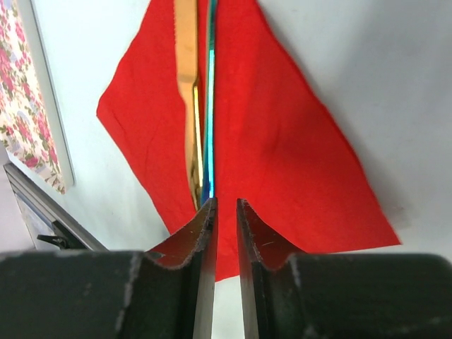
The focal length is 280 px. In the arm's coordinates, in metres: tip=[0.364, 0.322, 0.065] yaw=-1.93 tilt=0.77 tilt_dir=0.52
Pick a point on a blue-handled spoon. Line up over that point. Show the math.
Blue-handled spoon: pixel (210, 106)
Where the gripper would land: (267, 174)
Gap right in the picture ~ -0.044 m
Gap up in the picture ~ 0.040 m
Picture right, in the arm's axes = (cos(yaw), sin(yaw)) = (cos(-1.93), sin(-1.93)) = (-0.352, -0.936)
Picture up, in the arm's axes = (-sin(yaw), cos(yaw)) = (0.936, -0.352)
Move = gap right * picture right + gap up * picture up = -0.044 * (-0.352, -0.936) + 0.040 * (0.936, -0.352) = (0.053, 0.027) m
Goal = tip + move = (0.364, 0.322) + (0.053, 0.027) = (0.417, 0.349) m
Distance to move = sqrt(0.053**2 + 0.027**2) = 0.059 m
Lined up already (within 0.02 m)? 0.059 >= 0.02, so no
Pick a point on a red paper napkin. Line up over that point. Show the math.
Red paper napkin: pixel (282, 141)
Where the gripper would land: (267, 174)
Gap right in the picture ~ 0.009 m
Gap up in the picture ~ 0.025 m
Picture right, in the arm's axes = (cos(yaw), sin(yaw)) = (cos(-1.93), sin(-1.93)) = (-0.352, -0.936)
Picture up, in the arm's axes = (-sin(yaw), cos(yaw)) = (0.936, -0.352)
Move = gap right * picture right + gap up * picture up = 0.009 * (-0.352, -0.936) + 0.025 * (0.936, -0.352) = (0.020, -0.017) m
Goal = tip + move = (0.364, 0.322) + (0.020, -0.017) = (0.384, 0.305) m
Distance to move = sqrt(0.020**2 + (-0.017)**2) = 0.026 m
Lined up already (within 0.02 m)? 0.026 >= 0.02, so no
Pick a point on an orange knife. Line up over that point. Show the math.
Orange knife: pixel (187, 92)
Where the gripper would land: (267, 174)
Gap right in the picture ~ -0.062 m
Gap up in the picture ~ 0.047 m
Picture right, in the arm's axes = (cos(yaw), sin(yaw)) = (cos(-1.93), sin(-1.93)) = (-0.352, -0.936)
Picture up, in the arm's axes = (-sin(yaw), cos(yaw)) = (0.936, -0.352)
Move = gap right * picture right + gap up * picture up = -0.062 * (-0.352, -0.936) + 0.047 * (0.936, -0.352) = (0.066, 0.041) m
Goal = tip + move = (0.364, 0.322) + (0.066, 0.041) = (0.430, 0.363) m
Distance to move = sqrt(0.066**2 + 0.041**2) = 0.078 m
Lined up already (within 0.02 m)? 0.078 >= 0.02, so no
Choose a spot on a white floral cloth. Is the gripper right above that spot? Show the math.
White floral cloth: pixel (18, 92)
Where the gripper would land: (267, 174)
Gap right in the picture ~ -0.391 m
Gap up in the picture ~ 0.021 m
Picture right, in the arm's axes = (cos(yaw), sin(yaw)) = (cos(-1.93), sin(-1.93)) = (-0.352, -0.936)
Picture up, in the arm's axes = (-sin(yaw), cos(yaw)) = (0.936, -0.352)
Move = gap right * picture right + gap up * picture up = -0.391 * (-0.352, -0.936) + 0.021 * (0.936, -0.352) = (0.157, 0.359) m
Goal = tip + move = (0.364, 0.322) + (0.157, 0.359) = (0.521, 0.681) m
Distance to move = sqrt(0.157**2 + 0.359**2) = 0.392 m
Lined up (within 0.02 m)? 0.392 >= 0.02, so no
